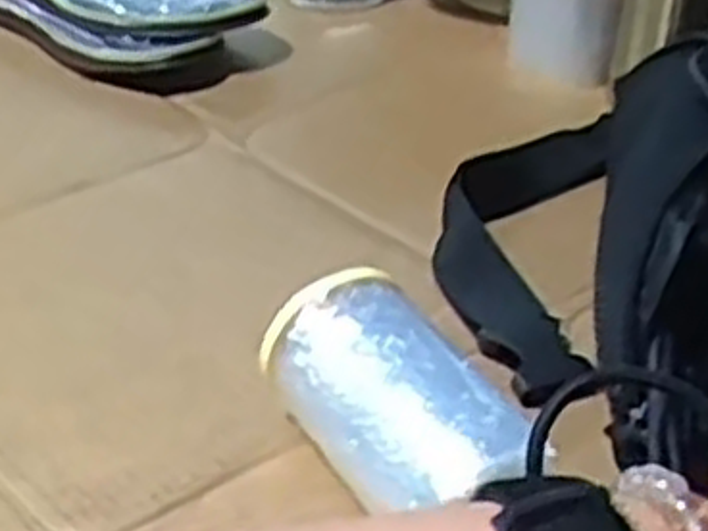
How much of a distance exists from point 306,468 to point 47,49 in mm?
423

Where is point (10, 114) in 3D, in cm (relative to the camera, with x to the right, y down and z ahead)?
(-20.5, -9.0, 75.9)

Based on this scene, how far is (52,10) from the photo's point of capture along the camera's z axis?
2.655 feet

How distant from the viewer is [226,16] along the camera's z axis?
793 millimetres

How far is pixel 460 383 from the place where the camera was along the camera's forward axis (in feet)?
1.486

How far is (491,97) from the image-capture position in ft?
2.540

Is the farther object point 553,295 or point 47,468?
point 553,295

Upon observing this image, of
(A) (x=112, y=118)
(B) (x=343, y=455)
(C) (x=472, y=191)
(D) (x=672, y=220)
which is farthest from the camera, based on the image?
(A) (x=112, y=118)

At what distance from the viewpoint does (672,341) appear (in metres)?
0.503

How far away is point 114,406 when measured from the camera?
53.2 cm

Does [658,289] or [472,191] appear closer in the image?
[658,289]

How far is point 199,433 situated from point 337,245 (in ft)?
0.541

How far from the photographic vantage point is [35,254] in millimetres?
628

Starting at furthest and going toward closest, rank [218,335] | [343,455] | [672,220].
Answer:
[218,335] > [672,220] > [343,455]

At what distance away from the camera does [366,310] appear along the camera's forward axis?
48.3 centimetres

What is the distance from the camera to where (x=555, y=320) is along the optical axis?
1.869 feet

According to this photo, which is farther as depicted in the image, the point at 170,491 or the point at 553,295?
the point at 553,295

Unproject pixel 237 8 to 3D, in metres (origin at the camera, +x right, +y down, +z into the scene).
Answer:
(-0.072, -0.159, 0.790)

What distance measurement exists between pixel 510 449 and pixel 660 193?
15.0 cm

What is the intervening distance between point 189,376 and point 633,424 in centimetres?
19.2

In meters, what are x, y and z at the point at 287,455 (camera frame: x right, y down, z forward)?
(-0.026, 0.074, 0.499)

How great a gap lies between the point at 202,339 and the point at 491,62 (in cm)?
32.8

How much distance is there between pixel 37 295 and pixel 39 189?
111mm
